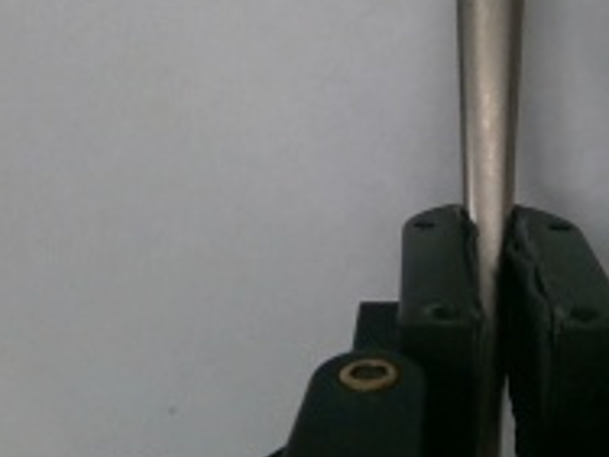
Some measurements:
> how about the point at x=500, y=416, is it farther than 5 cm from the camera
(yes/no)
Yes
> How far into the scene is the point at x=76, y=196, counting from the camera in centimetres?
The point at x=76, y=196 sits about 13.2 cm away.
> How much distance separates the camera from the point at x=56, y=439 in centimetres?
13.2 cm.
